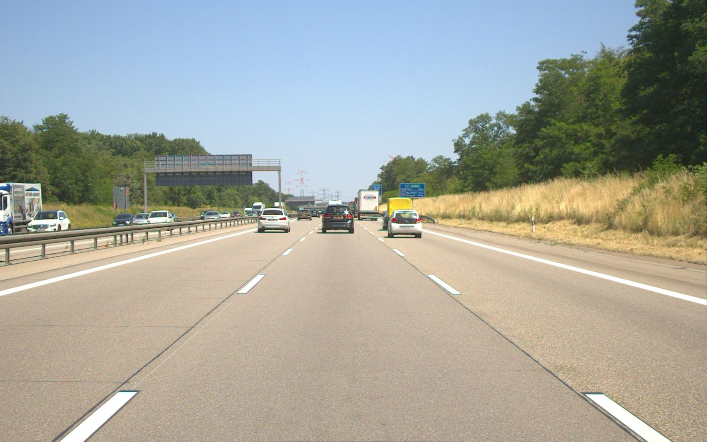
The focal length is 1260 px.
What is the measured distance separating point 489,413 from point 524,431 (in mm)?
810

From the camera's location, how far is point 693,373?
11.6 meters

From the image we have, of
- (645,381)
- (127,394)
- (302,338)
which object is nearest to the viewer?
(127,394)

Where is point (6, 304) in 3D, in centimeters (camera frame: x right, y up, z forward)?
(-511, -129, 1867)

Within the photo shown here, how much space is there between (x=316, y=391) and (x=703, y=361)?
4424 mm

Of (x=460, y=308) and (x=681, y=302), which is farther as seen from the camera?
(x=681, y=302)

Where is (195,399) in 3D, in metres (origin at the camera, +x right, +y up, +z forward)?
(-1.22, -1.43, 9.91)

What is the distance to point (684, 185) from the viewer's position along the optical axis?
5008cm

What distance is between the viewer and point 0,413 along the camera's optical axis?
913cm

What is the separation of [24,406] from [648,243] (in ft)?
124

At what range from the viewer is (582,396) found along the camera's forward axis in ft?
33.4

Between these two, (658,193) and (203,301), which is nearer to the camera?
(203,301)

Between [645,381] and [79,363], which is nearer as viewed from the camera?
[645,381]

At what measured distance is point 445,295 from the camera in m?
21.8

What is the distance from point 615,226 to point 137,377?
46.4 metres

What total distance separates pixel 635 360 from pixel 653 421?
12.3 ft

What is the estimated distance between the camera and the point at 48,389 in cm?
1037

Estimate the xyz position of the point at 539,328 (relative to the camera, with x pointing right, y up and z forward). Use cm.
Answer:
(236, -140, 1583)

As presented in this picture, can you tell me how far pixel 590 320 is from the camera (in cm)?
1701

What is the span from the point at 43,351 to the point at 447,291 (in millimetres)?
10714

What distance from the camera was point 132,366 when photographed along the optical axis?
11.9 metres

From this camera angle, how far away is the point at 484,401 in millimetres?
9888

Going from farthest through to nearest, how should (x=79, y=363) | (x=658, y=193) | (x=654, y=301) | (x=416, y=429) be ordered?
(x=658, y=193) → (x=654, y=301) → (x=79, y=363) → (x=416, y=429)
